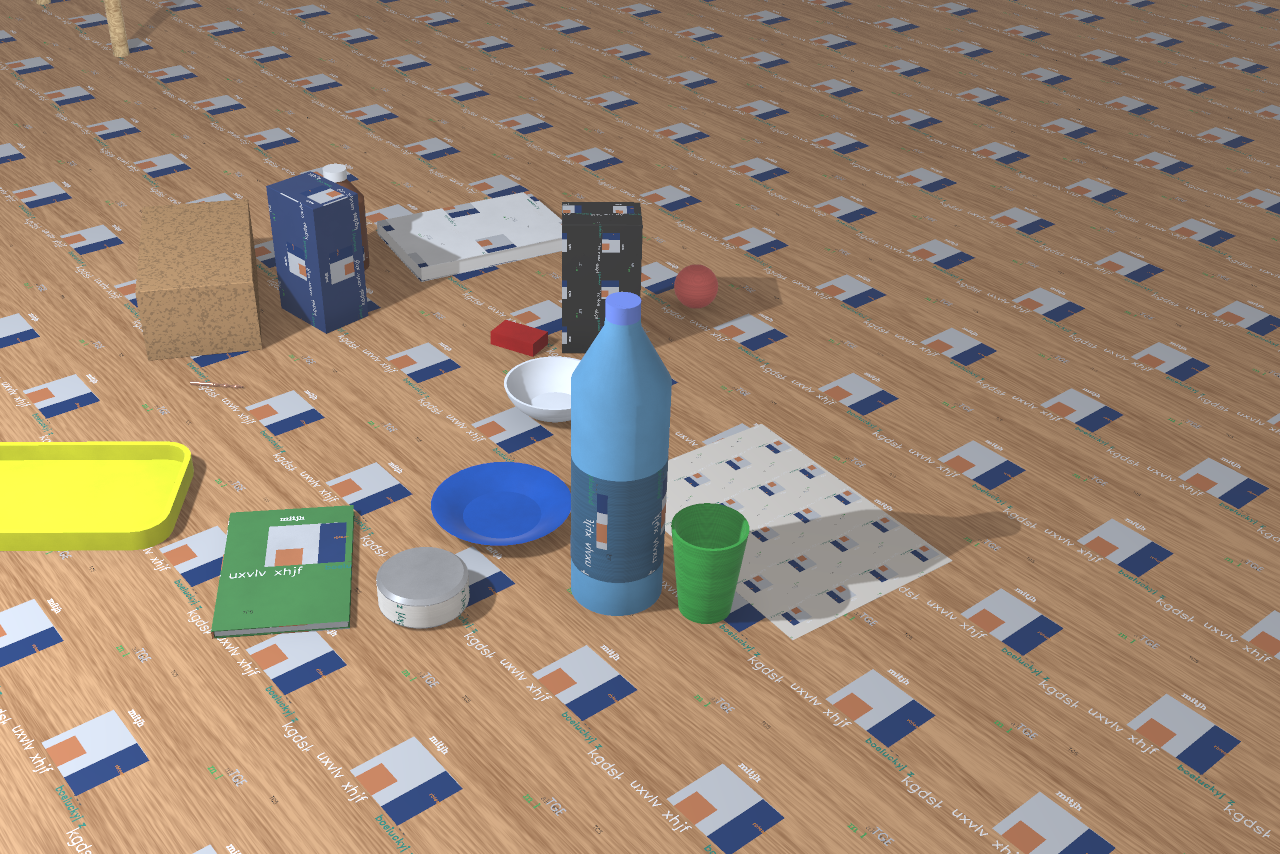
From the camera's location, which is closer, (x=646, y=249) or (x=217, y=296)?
(x=217, y=296)

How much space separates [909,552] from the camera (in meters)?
1.42

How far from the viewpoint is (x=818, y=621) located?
132.7 centimetres

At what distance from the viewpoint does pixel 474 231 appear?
1.96 meters

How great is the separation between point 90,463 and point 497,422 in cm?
43.5

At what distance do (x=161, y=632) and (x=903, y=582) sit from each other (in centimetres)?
69.9

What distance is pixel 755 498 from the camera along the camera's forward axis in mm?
1488

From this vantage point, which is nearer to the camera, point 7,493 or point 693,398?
point 7,493

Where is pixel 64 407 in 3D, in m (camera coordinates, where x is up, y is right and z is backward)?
(0.022, -0.649, -1.596)

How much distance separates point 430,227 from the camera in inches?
77.24

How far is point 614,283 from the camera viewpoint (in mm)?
1677

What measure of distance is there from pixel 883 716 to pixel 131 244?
1.26 metres

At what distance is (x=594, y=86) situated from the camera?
250.6 cm

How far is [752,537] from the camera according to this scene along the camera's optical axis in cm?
143.2

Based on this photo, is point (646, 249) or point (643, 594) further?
point (646, 249)

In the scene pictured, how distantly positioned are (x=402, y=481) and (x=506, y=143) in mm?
935

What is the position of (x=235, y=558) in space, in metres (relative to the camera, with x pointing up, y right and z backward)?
(-0.127, -0.390, -1.366)
